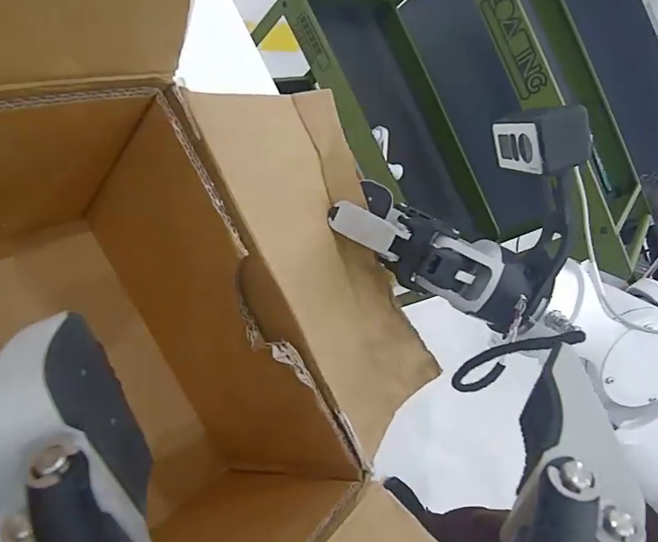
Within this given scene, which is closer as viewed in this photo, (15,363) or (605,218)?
(15,363)

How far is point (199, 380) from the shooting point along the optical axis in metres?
0.31

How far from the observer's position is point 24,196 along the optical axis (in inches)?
10.00

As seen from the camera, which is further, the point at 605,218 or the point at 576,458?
the point at 605,218

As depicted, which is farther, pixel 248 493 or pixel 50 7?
pixel 248 493

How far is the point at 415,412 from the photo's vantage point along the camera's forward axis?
1493 mm

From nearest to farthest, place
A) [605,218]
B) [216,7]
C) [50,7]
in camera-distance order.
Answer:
[50,7]
[216,7]
[605,218]

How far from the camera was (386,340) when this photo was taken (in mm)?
294

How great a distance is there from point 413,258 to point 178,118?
16.2cm

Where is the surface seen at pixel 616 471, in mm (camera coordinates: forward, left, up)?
(80, -56, -39)

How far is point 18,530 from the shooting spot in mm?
69

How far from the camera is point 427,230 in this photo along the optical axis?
0.30 metres

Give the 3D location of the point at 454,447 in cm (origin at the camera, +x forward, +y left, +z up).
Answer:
(154.1, -45.7, -63.7)

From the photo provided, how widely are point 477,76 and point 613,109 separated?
347mm

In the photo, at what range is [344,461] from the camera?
24.2cm

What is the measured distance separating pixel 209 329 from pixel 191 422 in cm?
10.2

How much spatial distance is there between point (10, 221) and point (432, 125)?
1.06 metres

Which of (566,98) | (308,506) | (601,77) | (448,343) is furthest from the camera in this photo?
(448,343)

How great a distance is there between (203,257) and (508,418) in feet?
6.08

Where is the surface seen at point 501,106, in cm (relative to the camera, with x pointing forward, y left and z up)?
(107.3, -40.2, 38.3)

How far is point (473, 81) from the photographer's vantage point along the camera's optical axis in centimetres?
108.8

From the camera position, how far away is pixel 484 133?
111.9 centimetres

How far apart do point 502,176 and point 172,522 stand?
107.9 centimetres
